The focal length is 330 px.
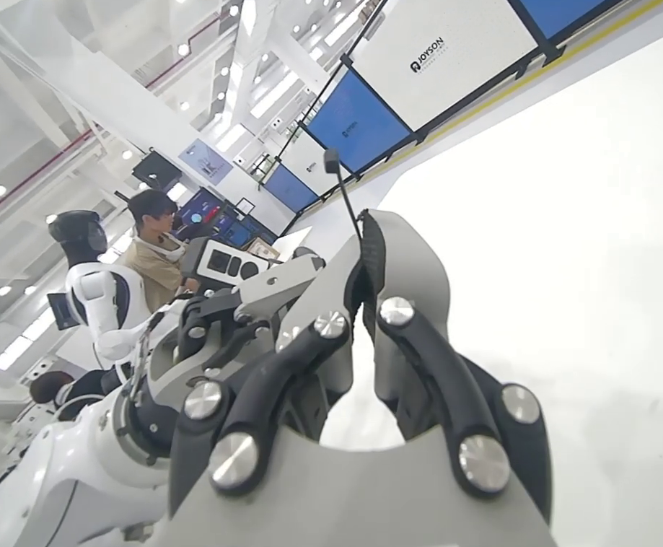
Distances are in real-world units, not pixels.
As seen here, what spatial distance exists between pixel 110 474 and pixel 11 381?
5547 mm

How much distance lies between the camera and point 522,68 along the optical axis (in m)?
1.699

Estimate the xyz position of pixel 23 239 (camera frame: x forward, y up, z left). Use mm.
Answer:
(4963, 517, 3907)

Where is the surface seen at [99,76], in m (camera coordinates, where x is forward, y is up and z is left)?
(3.261, 1.899, 2.144)

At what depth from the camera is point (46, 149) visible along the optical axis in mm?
4367

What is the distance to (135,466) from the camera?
0.240 m

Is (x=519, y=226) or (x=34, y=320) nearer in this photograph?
(x=519, y=226)

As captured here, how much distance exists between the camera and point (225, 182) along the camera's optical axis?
382.6 centimetres

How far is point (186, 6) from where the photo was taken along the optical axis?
398.4 cm

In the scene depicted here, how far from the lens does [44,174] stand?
14.329 feet

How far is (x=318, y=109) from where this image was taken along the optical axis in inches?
121.22

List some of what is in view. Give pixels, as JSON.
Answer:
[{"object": "black zip tie", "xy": [343, 193]}]

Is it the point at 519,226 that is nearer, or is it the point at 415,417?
the point at 415,417

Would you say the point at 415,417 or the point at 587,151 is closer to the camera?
the point at 415,417

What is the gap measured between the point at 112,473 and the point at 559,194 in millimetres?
406

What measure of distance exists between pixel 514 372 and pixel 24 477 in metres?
0.342

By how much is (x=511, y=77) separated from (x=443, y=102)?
1.677 ft

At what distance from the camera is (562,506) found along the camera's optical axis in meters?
0.162
